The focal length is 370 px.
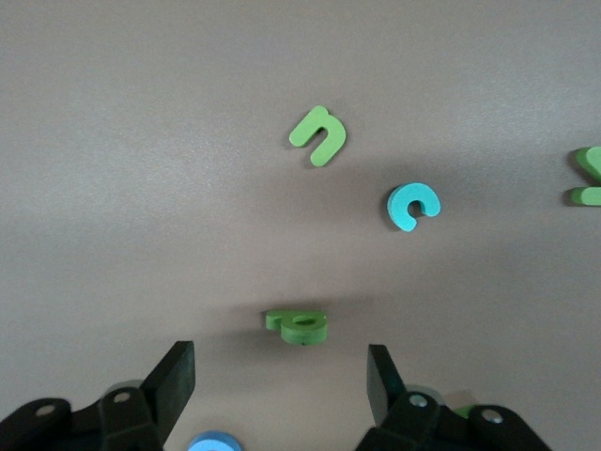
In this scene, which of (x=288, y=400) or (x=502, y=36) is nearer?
(x=502, y=36)

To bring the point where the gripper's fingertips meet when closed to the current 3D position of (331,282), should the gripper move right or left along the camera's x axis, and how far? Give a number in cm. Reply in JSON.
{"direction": "right", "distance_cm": 2.5}

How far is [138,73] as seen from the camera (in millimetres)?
184

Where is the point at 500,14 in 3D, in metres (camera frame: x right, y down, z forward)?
(0.098, -0.107, 0.180)

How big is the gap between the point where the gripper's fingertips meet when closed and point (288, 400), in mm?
58

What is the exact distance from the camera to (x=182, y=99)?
7.32 inches

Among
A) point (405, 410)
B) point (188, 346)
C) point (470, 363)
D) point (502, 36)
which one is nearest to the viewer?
point (405, 410)

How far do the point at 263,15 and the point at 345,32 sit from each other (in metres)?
0.042

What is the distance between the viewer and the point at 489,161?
190 millimetres

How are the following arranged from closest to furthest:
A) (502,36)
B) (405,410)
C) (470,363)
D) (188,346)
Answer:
1. (405,410)
2. (188,346)
3. (502,36)
4. (470,363)

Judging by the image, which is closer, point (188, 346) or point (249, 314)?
point (188, 346)

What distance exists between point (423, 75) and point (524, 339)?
0.510 ft

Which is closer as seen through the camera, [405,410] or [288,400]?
[405,410]

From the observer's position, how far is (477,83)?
18.5 centimetres

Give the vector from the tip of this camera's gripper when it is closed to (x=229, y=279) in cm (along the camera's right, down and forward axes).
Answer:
(-3.0, -3.5, 3.5)

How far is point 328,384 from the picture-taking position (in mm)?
208

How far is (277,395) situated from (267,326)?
4.5cm

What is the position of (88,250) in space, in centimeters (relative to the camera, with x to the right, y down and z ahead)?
(-11.7, 1.1, 19.7)

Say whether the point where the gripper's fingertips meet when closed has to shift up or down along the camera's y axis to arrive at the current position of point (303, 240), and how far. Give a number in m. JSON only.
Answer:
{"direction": "up", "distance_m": 0.057}

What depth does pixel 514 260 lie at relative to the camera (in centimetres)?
19.7

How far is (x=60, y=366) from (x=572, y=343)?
0.291m

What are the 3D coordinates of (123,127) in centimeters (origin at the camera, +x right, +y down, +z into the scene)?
(-9.4, -5.3, 18.8)

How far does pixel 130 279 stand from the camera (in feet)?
0.653

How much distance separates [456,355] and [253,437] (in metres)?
0.127

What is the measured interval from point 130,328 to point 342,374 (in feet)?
0.402

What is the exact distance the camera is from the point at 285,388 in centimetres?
20.8

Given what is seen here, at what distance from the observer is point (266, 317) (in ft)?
0.663
